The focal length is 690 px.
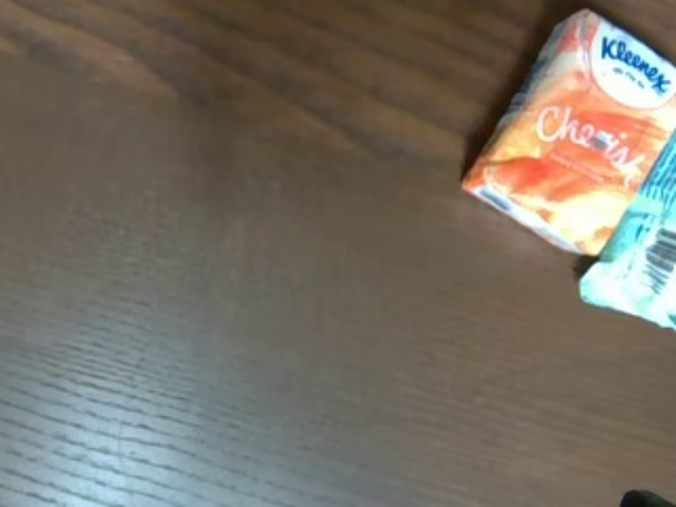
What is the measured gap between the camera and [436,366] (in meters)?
0.28

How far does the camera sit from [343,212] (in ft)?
0.89

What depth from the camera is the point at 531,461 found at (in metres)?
0.29

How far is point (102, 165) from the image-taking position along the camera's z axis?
0.834 ft

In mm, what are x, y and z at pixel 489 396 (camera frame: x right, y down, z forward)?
(61, 59, 285)

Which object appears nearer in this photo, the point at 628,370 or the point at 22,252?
the point at 22,252

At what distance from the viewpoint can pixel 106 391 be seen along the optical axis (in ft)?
0.84

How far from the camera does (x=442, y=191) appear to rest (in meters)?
0.28

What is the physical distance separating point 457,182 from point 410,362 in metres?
0.07

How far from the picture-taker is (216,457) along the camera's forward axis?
0.27 m

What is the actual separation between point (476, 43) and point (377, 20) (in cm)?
4.0

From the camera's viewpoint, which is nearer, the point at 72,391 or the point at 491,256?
the point at 72,391

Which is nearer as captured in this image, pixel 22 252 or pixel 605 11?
pixel 22 252

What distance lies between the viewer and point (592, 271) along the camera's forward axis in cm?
27.2

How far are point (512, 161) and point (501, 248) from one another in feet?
0.14

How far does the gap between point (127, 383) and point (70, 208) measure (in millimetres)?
71

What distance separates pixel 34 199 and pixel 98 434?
3.69 inches

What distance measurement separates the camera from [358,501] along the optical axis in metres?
0.28

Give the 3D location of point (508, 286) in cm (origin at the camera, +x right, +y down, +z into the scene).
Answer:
(6.8, 1.4, 28.5)

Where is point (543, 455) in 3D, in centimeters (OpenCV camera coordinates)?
(8.5, 8.4, 29.1)

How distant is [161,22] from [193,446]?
0.16 m
